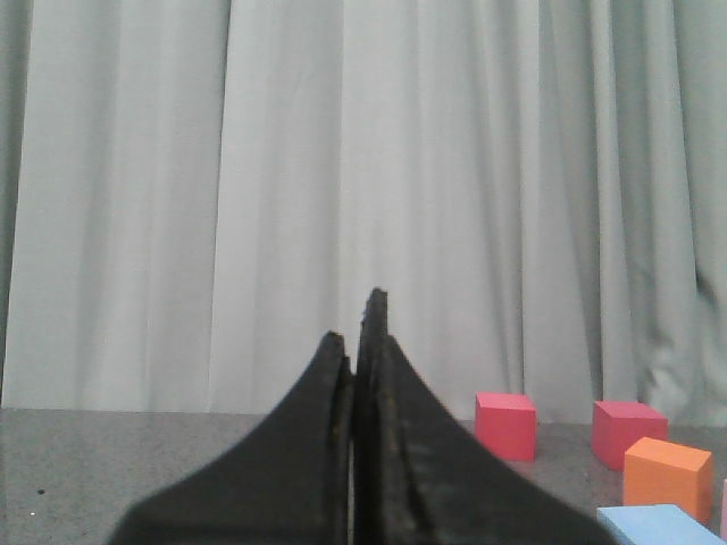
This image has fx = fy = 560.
1. Find the distance between the spot at pixel <268, 151> and the camera. (Unit: centimetres) Format: JSON
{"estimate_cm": 79.4}
2. the spot at pixel <599, 418> vs the spot at pixel <565, 28>, which is further away
Format: JSON
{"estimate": "spot at pixel <565, 28>"}
3. Distance of the spot at pixel <325, 139> from the lens? (Unit: centimetres) Format: JSON
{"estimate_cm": 79.7}
4. Distance of the spot at pixel <226, 64> from the lens? (Unit: centimetres) Format: JSON
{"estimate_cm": 80.1}
5. Depth to the spot at pixel <709, 296>, please. (Unit: centimetres) Format: JSON
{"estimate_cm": 79.5}
6. Estimate the distance between the camera and the spot at pixel <339, 307>. (Unit: centimetres) Format: JSON
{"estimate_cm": 79.5}
